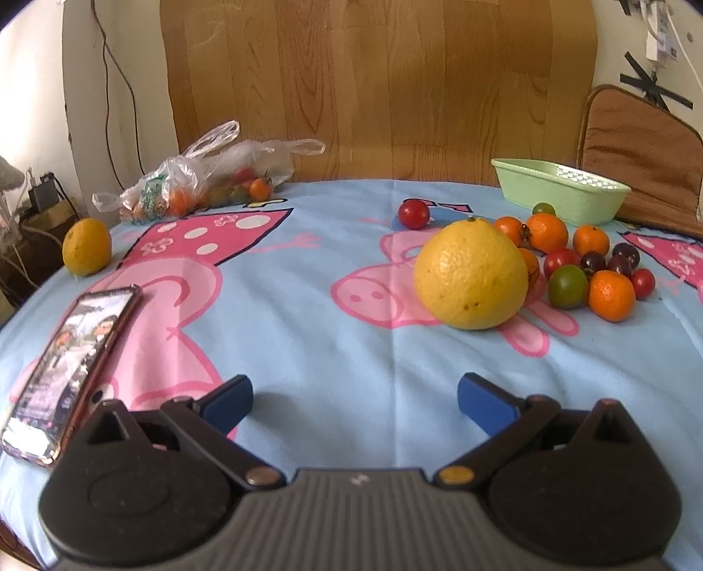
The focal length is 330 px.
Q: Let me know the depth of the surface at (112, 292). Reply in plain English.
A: I'd estimate 22.0 cm.
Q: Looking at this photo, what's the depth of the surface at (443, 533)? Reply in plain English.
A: 4.3 cm, roughly.
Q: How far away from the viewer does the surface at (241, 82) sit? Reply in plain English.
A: Maybe 44.7 cm.
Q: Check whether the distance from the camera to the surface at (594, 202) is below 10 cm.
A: Nope.
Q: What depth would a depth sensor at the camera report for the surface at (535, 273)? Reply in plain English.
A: The camera is 20.1 cm from the surface at (535, 273).
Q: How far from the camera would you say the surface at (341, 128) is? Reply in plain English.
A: It's roughly 49.0 cm from the lens.
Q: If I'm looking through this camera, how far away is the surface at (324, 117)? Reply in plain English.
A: About 48.2 cm.
